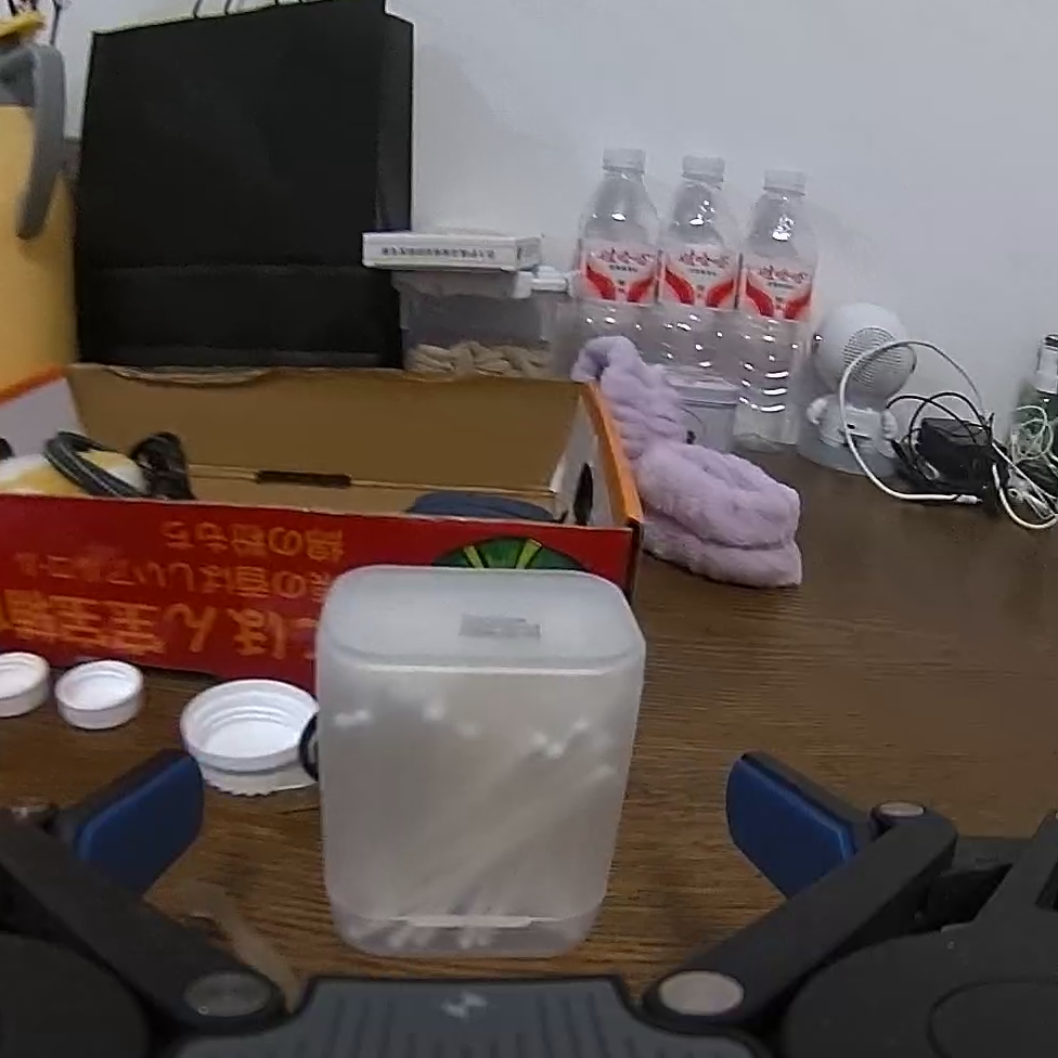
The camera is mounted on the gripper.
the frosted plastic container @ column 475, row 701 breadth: 5.9cm
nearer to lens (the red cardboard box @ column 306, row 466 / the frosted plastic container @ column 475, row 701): the frosted plastic container
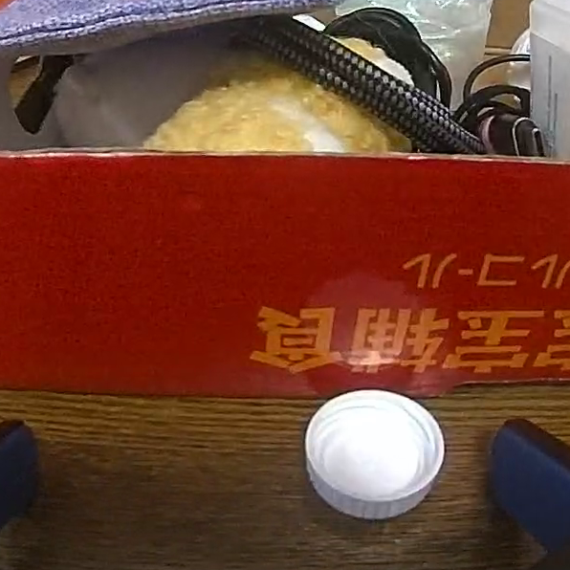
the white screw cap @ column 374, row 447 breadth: 2.9cm
